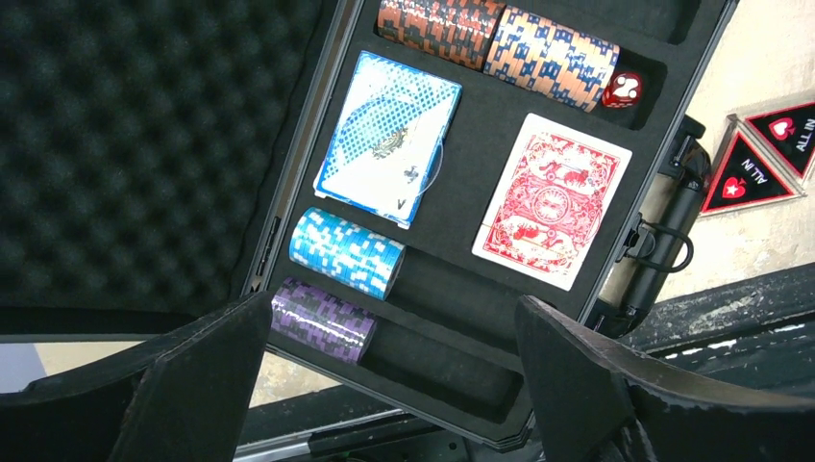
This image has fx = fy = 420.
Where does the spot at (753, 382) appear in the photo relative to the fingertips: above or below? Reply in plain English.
In the photo, the spot at (753, 382) is below the fingertips.
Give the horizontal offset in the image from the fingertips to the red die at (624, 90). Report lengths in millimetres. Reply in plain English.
I need to move sideways to line up with the red die at (624, 90), and the move is 135 mm to the right.
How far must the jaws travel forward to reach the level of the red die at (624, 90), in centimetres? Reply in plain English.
Ignoring sideways offset, the red die at (624, 90) is ahead of the fingertips along the gripper's axis by 14.9 cm.
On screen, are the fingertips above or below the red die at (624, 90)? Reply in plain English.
The fingertips appear below the red die at (624, 90) in the 2D image.
